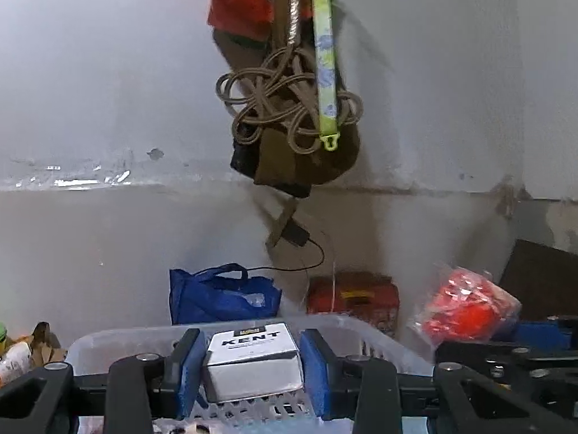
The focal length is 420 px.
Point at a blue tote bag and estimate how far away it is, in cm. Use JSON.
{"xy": [220, 294], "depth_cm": 95.5}
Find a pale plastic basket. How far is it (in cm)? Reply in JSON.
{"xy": [117, 342], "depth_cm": 36.0}
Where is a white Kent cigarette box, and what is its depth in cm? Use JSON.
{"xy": [253, 364], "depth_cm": 13.6}
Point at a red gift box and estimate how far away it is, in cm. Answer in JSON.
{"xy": [354, 297], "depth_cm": 111.7}
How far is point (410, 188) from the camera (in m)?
1.142
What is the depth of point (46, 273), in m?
0.974
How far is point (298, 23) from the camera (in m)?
0.768
